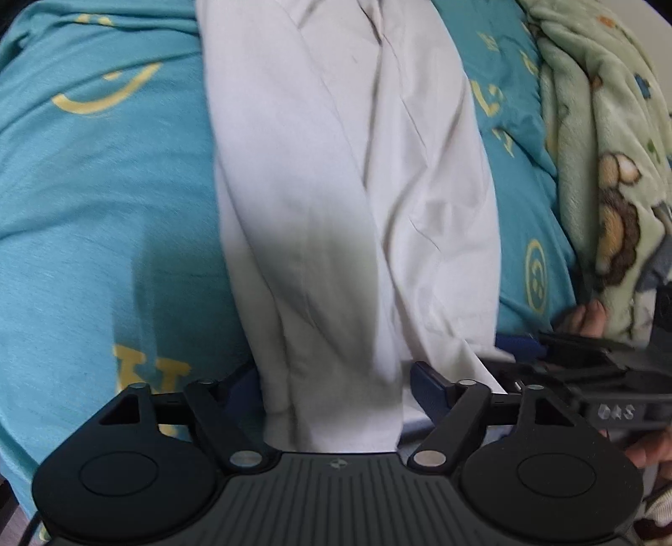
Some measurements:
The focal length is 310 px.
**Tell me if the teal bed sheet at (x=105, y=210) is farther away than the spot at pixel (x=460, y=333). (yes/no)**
no

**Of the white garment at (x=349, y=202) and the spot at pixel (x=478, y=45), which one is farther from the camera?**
spot at pixel (x=478, y=45)

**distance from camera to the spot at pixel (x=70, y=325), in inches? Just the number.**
4.7

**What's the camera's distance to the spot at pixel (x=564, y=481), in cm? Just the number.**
4.2

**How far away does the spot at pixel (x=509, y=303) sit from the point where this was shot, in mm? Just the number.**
254

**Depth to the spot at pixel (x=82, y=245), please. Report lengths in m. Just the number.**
0.121

